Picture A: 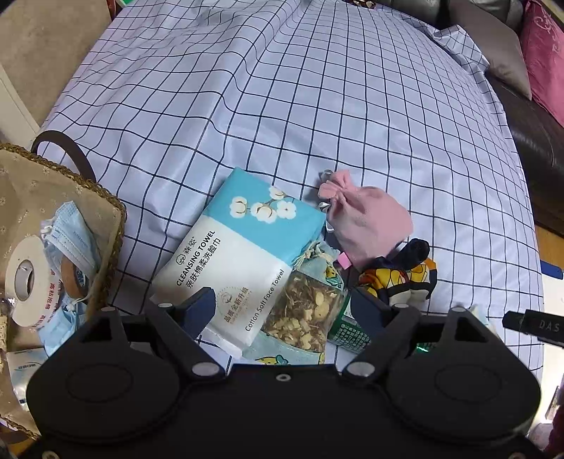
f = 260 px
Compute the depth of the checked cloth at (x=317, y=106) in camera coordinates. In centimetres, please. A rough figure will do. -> Somewhere near 33 cm.
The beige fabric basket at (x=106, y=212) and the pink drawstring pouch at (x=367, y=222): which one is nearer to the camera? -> The closer one is the beige fabric basket.
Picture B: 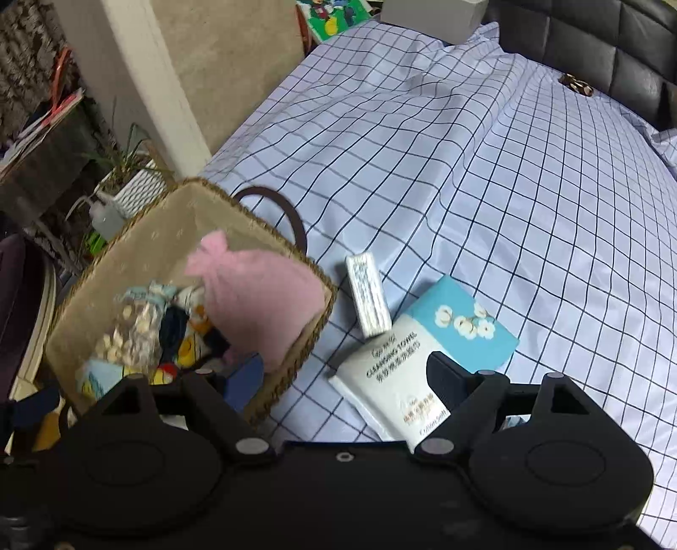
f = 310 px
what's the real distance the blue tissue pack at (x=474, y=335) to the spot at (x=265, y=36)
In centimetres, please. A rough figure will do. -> Around 65 cm.
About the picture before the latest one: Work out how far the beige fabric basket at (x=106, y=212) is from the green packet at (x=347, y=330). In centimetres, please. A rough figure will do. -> I'd say 24 cm.
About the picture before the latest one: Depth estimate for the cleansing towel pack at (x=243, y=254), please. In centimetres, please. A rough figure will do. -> About 22 cm.
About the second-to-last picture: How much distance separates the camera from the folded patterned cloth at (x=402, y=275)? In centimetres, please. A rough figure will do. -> About 23 cm.
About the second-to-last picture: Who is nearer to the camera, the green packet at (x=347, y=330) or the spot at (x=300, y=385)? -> That would be the spot at (x=300, y=385).
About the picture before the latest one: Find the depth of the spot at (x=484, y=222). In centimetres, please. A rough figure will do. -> Approximately 30 cm.
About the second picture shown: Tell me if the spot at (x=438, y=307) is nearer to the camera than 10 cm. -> No
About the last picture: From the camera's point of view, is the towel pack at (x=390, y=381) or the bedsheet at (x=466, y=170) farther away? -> The bedsheet, by depth.
